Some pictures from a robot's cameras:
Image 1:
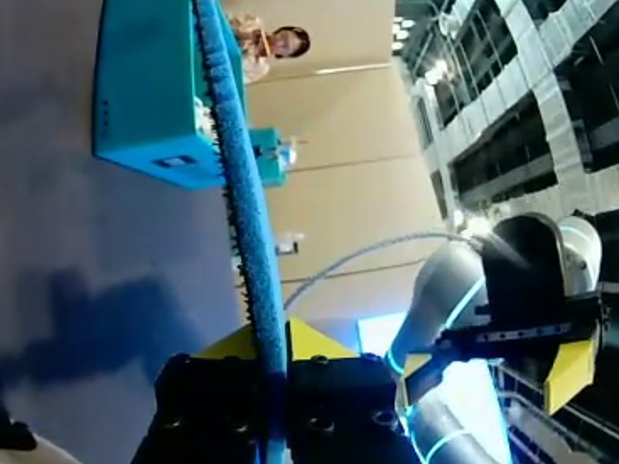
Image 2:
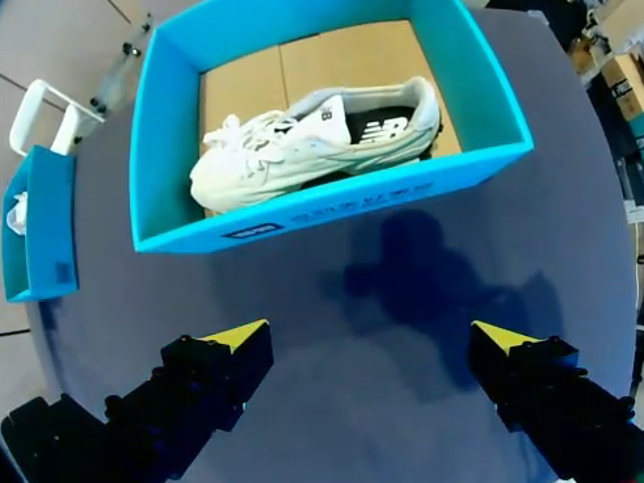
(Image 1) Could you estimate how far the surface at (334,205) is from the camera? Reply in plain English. Somewhere near 7.9 ft.
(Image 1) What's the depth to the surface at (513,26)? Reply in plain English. It's about 13.0 ft away.
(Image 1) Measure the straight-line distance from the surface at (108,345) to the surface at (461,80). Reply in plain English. About 22.7 ft apart.
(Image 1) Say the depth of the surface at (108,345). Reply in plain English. 1.2 ft from the camera.
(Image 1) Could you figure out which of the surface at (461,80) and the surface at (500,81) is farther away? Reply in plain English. I think the surface at (461,80).
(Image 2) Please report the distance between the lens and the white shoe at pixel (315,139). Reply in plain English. It's roughly 0.7 ft from the lens.
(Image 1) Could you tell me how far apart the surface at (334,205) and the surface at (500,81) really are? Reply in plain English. I get 14.1 ft.
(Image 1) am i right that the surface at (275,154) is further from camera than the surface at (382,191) no
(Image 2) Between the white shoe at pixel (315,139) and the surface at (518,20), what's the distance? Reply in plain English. Estimated: 1.6 ft.
